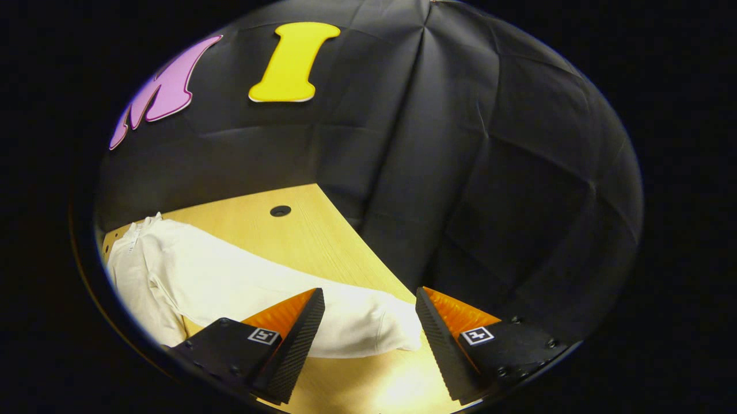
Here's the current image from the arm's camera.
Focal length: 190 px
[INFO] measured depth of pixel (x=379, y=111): 494 millimetres
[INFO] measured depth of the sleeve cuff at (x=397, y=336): 178 millimetres
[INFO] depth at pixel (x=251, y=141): 375 millimetres
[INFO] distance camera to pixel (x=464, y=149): 438 millimetres
